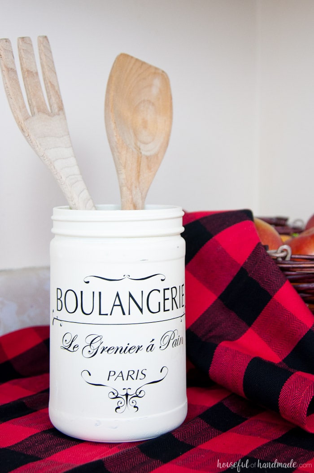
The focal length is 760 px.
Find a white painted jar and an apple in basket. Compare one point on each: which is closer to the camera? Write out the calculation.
White painted jar: pixel (117, 322), depth: about 62.5 cm
Apple in basket: pixel (268, 234), depth: about 82.2 cm
Comparison: 62.5 < 82.2
Closer to the camera: white painted jar
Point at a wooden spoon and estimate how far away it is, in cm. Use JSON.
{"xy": [137, 124], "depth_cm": 72.2}
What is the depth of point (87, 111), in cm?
86.9
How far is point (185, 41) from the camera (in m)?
0.97
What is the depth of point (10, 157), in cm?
81.1
